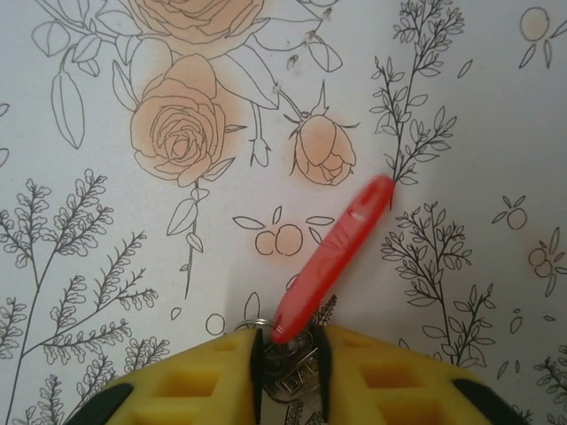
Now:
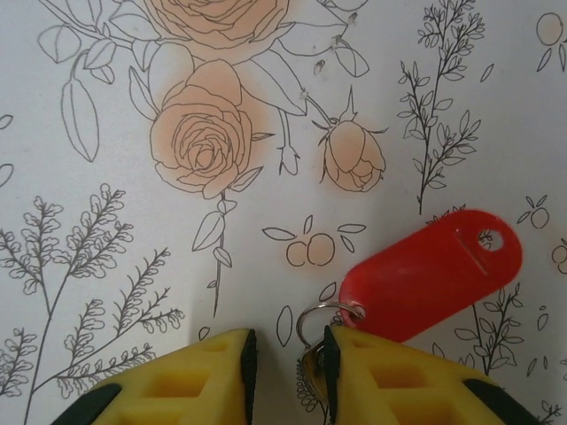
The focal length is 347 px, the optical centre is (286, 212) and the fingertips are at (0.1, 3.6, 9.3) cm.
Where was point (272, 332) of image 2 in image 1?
[240, 317]
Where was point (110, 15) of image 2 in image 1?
[96, 12]
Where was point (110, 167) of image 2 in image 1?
[93, 154]
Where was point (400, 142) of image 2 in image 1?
[371, 137]
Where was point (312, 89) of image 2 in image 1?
[284, 84]
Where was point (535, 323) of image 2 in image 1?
[508, 326]
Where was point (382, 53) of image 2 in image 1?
[356, 48]
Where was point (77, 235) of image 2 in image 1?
[63, 216]
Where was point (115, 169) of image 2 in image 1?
[98, 156]
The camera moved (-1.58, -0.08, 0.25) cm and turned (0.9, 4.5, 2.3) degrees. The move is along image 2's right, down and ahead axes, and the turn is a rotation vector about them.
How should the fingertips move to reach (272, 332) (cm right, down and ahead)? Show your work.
Match in image 1: (240, 317)
Lens distortion: small
With the camera's turn undone = (240, 317) rotated by (-0.9, -4.5, -2.3) degrees = (216, 327)
Parallax in x = 216 − 272 = -56 px
Pixels from centre = 216 − 286 = -70 px
Depth = (focal length × move right − pixels from centre × move ahead) ÷ parallax = (347 × (-1.58) − (-70) × 0.25) ÷ (-56) = (-548.26 − (-17.5)) ÷ (-56) = -530.76 ÷ (-56) = 9.5 cm
Right of the camera = (x − centre x) × depth ÷ focal length = (272 − 286) × 9.5 ÷ 347 = -0.4 cm
Down from the camera = (y − centre y) × depth ÷ focal length = (332 − 212) × 9.5 ÷ 347 = 3.3 cm
From the fingertips = (right, down, depth) − fingertips = (-0.4, 3.3, 9.5) − (0.1, 3.6, 9.3) = (-0.5, -0.3, 0.2) cm
Would closing now pinch that exact spot? yes
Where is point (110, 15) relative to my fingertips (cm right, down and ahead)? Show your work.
Match in image 1: (96, 12)
Lens distortion: small
With the camera's turn undone = (96, 12) rotated by (-0.9, -4.5, -2.3) degrees = (53, 18)
Parallax in x = 53 − 110 = -57 px
Pixels from centre = 53 − 286 = -233 px
Depth = (focal length × move right − pixels from centre × move ahead) ÷ parallax = (347 × (-1.58) − (-233) × 0.25) ÷ (-57) = (-548.26 − (-58.25)) ÷ (-57) = -490.01 ÷ (-57) = 8.6 cm
Right of the camera = (x − centre x) × depth ÷ focal length = (110 − 286) × 8.6 ÷ 347 = -4.4 cm
Down from the camera = (y − centre y) × depth ÷ focal length = (15 − 212) × 8.6 ÷ 347 = -4.9 cm
From the fingertips = (right, down, depth) − fingertips = (-4.4, -4.9, 8.6) − (0.1, 3.6, 9.3) = (-4.5, -8.5, -0.7) cm
Would closing now pinch that exact spot? no
